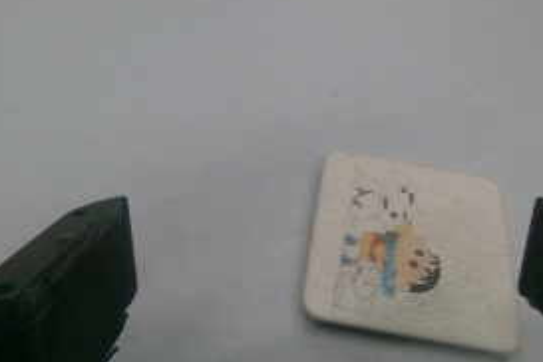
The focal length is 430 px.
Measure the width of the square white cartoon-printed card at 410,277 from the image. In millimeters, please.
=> approx. 58 mm
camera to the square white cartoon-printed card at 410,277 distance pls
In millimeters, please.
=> approx. 121 mm
